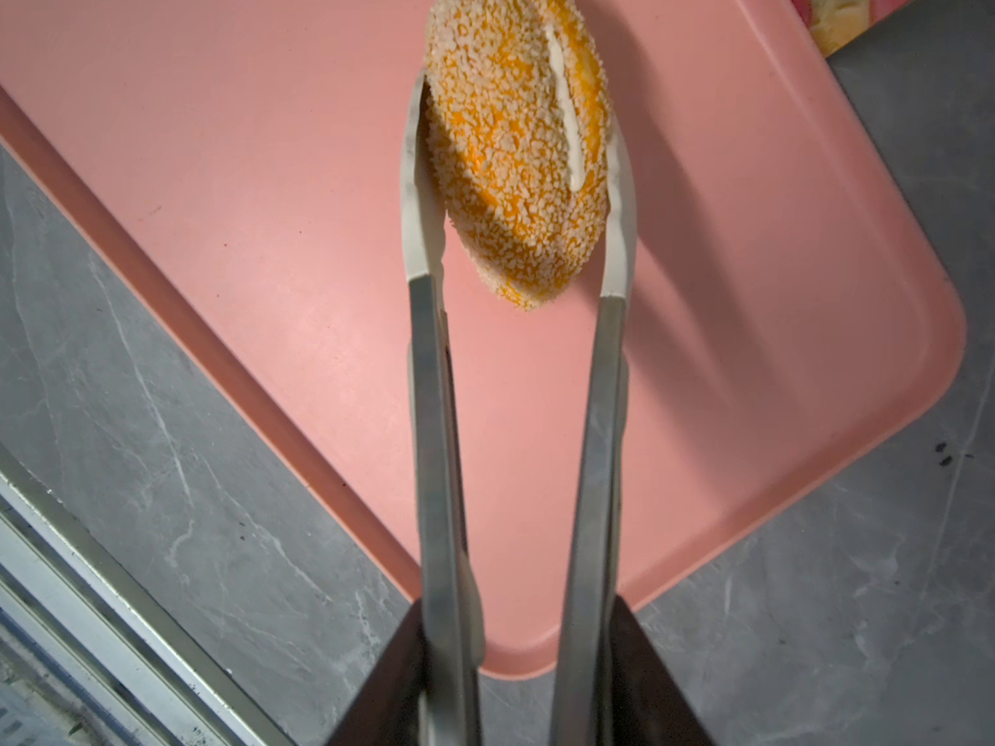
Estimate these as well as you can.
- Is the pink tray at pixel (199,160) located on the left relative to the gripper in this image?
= Yes
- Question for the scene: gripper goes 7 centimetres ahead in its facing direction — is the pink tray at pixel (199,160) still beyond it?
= Yes
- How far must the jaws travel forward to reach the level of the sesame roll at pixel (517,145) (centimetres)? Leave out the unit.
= 6.6
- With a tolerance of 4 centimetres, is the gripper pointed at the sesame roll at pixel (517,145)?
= No
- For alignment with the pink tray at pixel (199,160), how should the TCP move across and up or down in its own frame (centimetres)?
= left: 13.5, up: 7.7
